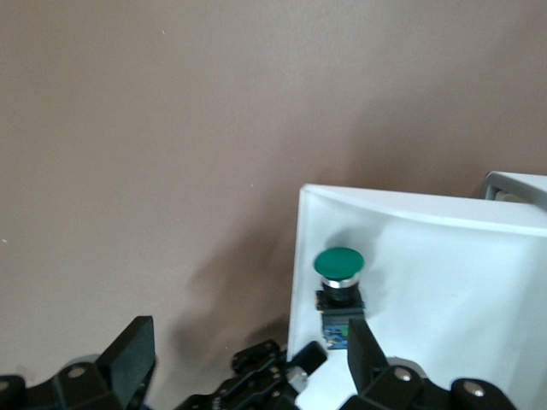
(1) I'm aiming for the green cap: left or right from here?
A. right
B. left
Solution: A. right
